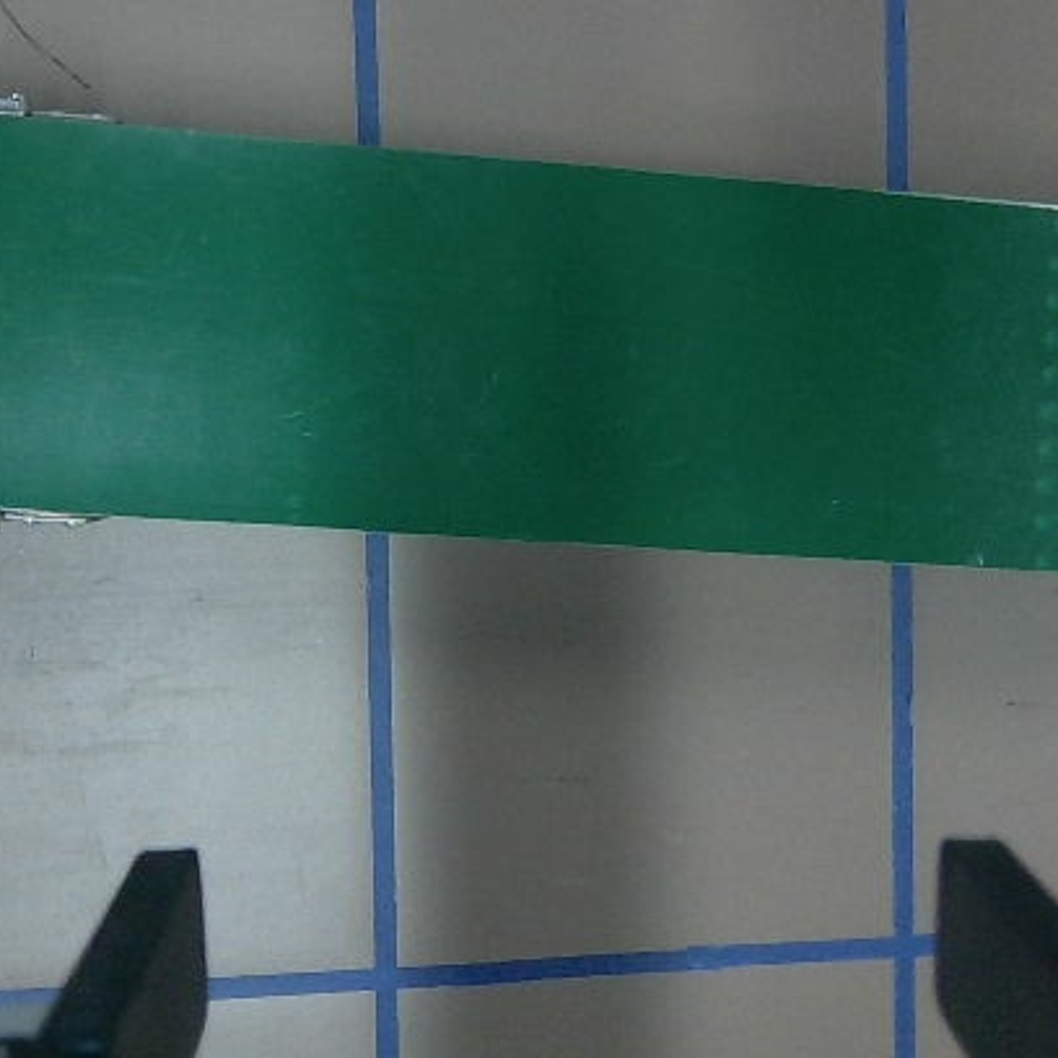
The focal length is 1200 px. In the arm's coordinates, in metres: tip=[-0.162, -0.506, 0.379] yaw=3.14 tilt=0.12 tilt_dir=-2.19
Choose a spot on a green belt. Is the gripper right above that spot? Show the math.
Green belt: at (76, 317)
Going straight down, the gripper lands at: (436, 560)
Gap right in the picture ≈ -0.140 m
Gap up in the picture ≈ 0.103 m
Picture right, in the arm's axes = (cos(yaw), sin(yaw)) = (cos(3.14), sin(3.14)) = (-1.000, 0.002)
Picture up, in the arm's axes = (-sin(yaw), cos(yaw)) = (-0.002, -1.000)
Move = gap right · picture right + gap up · picture up = -0.140 · (-1.000, 0.002) + 0.103 · (-0.002, -1.000) = (0.140, -0.103) m
Goal = tip + move = (-0.162, -0.506) + (0.140, -0.103) = (-0.022, -0.609) m
Length of the move = √(0.140² + (-0.103)²) = 0.174 m
Lined up (within 0.02 m)? 0.174 ≥ 0.02, so no
